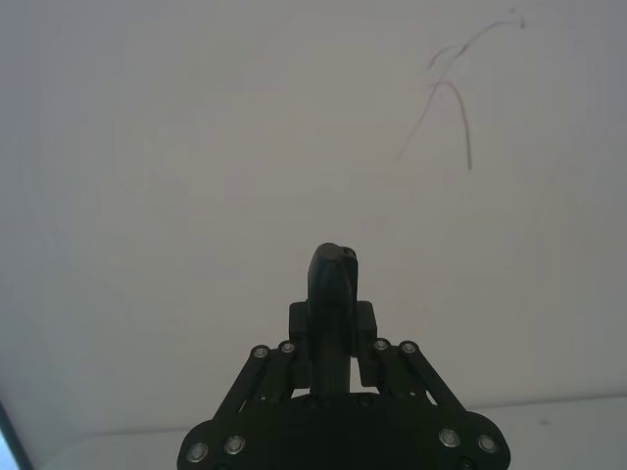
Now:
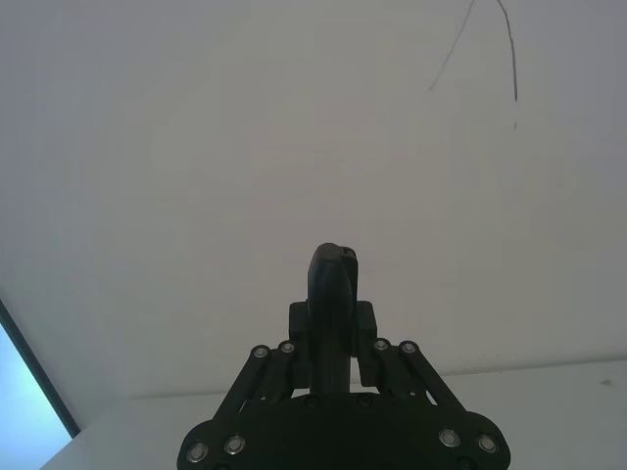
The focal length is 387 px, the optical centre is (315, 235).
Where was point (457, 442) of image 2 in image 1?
on the gripper
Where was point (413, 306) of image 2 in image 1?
hidden
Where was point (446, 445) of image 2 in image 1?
on the gripper
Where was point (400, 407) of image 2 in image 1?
on the gripper
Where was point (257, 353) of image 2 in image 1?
on the gripper
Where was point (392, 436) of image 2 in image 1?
on the gripper
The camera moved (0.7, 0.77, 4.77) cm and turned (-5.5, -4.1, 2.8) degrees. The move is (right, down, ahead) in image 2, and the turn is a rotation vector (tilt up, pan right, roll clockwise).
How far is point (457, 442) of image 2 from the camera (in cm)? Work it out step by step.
Same point in image 1: it moves with the camera, so can't triangulate
Depth ~ 9.9 cm
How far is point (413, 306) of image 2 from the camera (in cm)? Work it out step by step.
Same point in image 1: hidden, so can't triangulate
Depth ~ 51.2 cm
